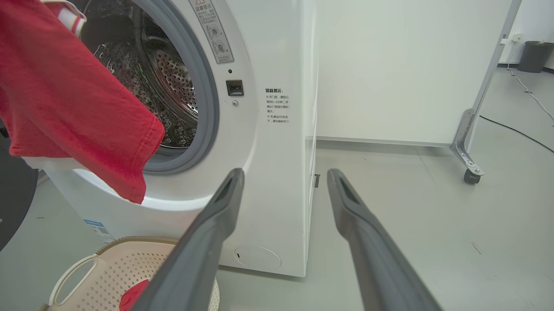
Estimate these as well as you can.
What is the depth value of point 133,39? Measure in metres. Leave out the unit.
0.581
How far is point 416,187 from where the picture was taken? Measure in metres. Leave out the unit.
0.757
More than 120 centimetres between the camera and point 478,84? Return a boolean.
False
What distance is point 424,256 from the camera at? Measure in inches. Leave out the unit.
21.2
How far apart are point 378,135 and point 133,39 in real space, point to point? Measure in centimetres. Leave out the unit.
92.3
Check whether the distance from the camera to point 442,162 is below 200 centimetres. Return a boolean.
True
